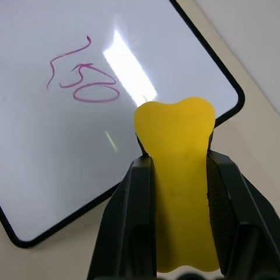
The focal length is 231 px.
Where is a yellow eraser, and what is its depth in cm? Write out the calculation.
Position in the image: (175, 134)
Edge pixels: (174, 103), (178, 266)
Apparent span = sqrt((178 - 174)^2 + (266 - 103)^2) = 163 px
Actual span: about 6.4 cm
Depth = focal length * actual span / apparent span = 231 * 6.4 / 163 = 9.1 cm
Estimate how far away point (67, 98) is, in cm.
17.9
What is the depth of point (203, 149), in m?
0.09
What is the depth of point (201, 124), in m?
0.09
